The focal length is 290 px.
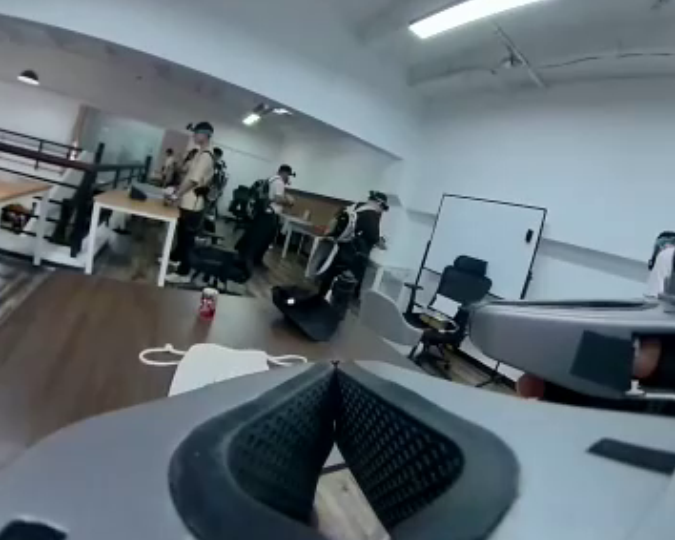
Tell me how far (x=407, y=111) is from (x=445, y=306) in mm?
2541

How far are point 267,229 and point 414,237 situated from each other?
1.956 metres

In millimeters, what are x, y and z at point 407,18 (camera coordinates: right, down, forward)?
(735, -2519, 2183)

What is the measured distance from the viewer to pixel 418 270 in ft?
11.586

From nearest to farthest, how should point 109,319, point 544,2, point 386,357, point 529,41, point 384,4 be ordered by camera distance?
point 109,319 → point 386,357 → point 544,2 → point 529,41 → point 384,4

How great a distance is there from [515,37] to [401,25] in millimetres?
1144

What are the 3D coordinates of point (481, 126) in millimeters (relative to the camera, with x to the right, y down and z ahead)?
(1680, -1594, 2826)

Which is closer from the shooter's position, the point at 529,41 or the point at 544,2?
the point at 544,2

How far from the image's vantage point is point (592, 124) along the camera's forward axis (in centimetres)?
189.0

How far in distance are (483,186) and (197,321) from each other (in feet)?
9.918

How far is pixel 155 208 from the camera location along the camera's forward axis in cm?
241.1

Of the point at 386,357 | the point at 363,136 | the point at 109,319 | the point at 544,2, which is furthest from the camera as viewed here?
the point at 363,136

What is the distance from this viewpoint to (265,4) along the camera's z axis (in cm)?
209.6

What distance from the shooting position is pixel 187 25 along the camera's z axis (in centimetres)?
185.4

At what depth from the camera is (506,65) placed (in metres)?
1.880

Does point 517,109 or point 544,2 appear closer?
point 544,2

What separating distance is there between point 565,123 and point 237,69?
3246 mm

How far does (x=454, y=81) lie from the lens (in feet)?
9.450

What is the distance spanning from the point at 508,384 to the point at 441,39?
359.9cm

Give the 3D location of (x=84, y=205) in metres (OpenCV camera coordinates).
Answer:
(-2.307, -0.502, 2.054)

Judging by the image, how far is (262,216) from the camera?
99.39 inches

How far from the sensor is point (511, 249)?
242.0 centimetres

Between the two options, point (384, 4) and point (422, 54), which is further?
point (422, 54)
